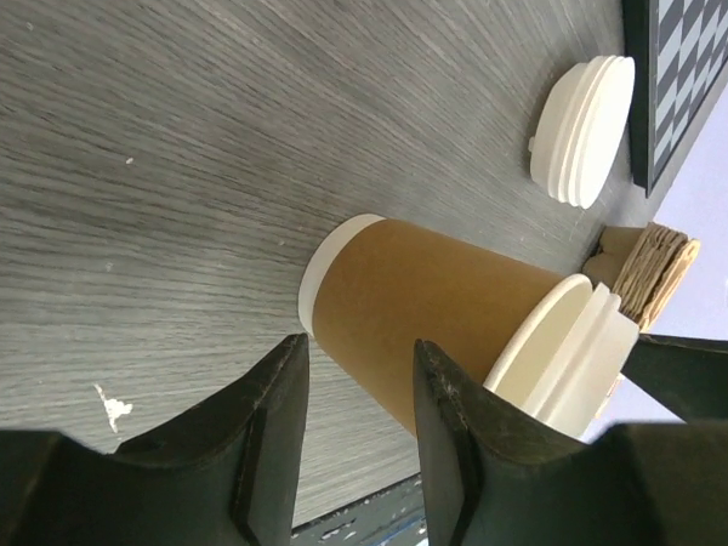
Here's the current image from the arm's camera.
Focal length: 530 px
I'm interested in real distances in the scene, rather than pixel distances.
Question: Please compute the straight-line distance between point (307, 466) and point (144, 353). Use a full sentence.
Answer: Between point (307, 466) and point (144, 353), the distance is 14.9 cm.

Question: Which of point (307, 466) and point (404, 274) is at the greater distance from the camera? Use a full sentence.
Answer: Of the pair point (307, 466) and point (404, 274), the one farther out is point (307, 466).

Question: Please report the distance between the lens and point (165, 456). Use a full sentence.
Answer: The distance from the camera to point (165, 456) is 6.5 cm.

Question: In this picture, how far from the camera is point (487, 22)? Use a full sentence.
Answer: From the viewpoint of this photo, point (487, 22) is 23.2 cm away.

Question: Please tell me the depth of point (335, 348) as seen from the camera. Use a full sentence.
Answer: Point (335, 348) lies at roughly 21.0 cm from the camera.

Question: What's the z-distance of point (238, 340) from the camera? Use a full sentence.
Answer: The camera sees point (238, 340) at a depth of 20.0 cm.

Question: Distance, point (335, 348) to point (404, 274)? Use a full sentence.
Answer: The straight-line distance between point (335, 348) and point (404, 274) is 4.5 cm.

